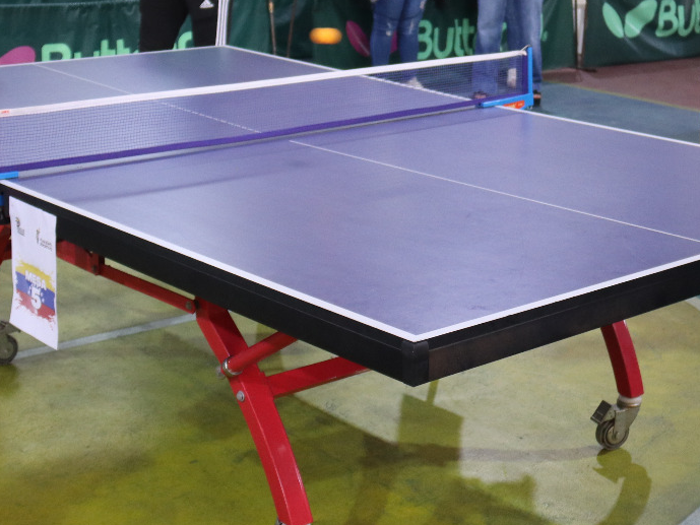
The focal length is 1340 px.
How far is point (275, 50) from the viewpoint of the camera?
29.5 feet

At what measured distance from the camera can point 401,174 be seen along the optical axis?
3298 mm

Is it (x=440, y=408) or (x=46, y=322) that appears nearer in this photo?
(x=46, y=322)

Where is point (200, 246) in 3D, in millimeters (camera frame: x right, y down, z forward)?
(-291, -34, 2666)

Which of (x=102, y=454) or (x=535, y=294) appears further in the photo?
(x=102, y=454)

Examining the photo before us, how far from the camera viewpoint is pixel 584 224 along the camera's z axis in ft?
9.33

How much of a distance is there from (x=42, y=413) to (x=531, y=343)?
6.84 feet

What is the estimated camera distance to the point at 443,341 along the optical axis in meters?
2.19

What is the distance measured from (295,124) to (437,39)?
19.5ft

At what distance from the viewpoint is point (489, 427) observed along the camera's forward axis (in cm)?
392

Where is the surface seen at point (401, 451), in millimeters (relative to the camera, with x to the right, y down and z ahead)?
(146, 520, 3775)

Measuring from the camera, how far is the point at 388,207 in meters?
2.99

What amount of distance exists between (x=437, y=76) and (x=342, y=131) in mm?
4167

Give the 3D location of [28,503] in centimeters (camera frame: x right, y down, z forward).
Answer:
(-79, 59, 345)

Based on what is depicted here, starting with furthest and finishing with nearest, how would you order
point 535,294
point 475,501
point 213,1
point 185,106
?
point 213,1, point 185,106, point 475,501, point 535,294

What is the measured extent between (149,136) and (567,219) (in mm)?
1320

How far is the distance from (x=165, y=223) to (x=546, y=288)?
85cm

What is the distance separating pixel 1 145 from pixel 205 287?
122 cm

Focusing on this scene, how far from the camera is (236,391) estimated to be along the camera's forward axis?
10.1 feet

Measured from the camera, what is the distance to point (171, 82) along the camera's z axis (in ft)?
14.9

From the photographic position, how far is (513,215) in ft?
9.56

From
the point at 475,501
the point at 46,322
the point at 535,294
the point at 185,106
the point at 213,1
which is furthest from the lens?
the point at 213,1

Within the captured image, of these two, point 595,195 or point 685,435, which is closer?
point 595,195
